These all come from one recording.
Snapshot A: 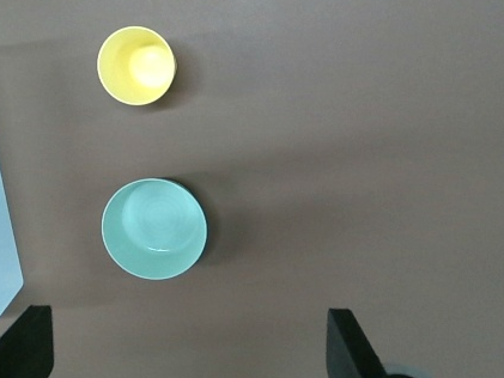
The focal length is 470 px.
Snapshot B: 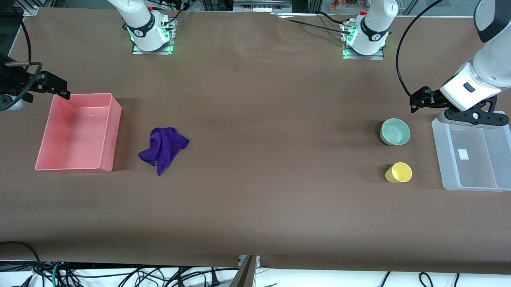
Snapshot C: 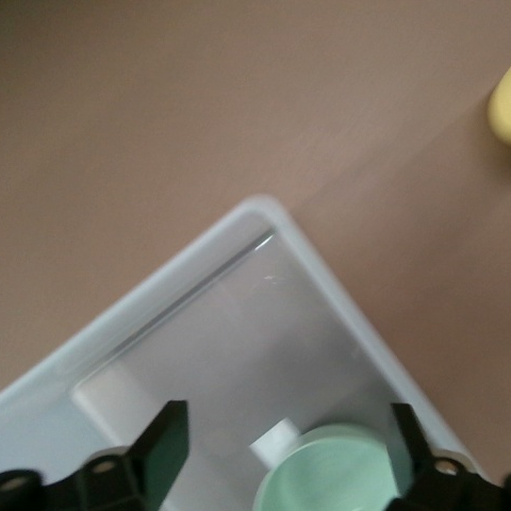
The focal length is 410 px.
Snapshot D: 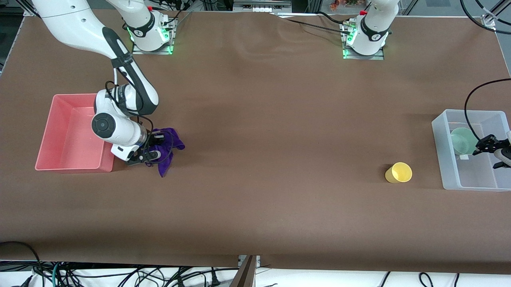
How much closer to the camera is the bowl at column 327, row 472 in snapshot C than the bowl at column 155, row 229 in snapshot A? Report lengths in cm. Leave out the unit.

23.9

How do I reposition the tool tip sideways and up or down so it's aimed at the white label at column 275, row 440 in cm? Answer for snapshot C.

left 2.2, down 9.9

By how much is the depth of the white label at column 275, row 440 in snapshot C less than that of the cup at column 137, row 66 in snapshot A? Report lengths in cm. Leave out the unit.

19.1

